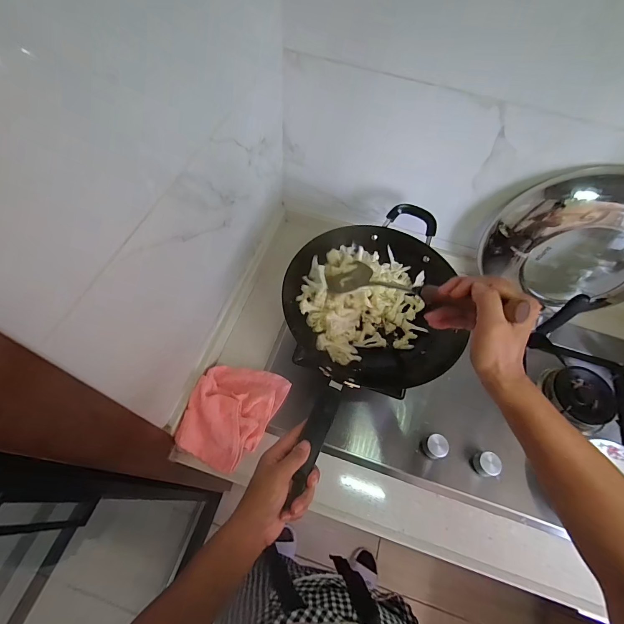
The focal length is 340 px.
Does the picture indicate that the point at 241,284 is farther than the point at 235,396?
Yes

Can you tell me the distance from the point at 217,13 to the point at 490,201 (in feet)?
1.733

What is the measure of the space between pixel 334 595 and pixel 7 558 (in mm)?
430

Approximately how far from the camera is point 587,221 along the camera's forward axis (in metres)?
0.681

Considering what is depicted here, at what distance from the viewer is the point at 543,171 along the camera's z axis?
56.6 centimetres

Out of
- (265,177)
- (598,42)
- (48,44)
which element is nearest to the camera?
(48,44)

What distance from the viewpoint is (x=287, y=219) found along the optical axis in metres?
0.815

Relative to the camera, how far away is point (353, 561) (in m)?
1.102

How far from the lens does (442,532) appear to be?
0.543 m

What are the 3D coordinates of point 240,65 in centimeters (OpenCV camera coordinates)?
(-9.4, -32.3, 44.0)

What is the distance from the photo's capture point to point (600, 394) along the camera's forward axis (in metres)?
0.612

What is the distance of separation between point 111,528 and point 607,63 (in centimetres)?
152.7

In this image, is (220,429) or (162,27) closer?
(162,27)

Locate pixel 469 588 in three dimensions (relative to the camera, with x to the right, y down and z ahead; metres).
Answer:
(0.585, 1.025, 1.243)

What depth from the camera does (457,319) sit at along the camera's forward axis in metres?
0.378

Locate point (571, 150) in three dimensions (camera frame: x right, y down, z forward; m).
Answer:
(0.413, -0.257, 0.534)

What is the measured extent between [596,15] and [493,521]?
0.720m

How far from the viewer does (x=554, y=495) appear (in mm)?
307

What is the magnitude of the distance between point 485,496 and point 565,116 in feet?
2.023

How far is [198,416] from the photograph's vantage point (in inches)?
21.90

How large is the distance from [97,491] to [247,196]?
1.655 feet

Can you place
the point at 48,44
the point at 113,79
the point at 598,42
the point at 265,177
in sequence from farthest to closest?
the point at 265,177 → the point at 598,42 → the point at 113,79 → the point at 48,44

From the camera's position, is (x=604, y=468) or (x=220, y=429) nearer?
(x=604, y=468)
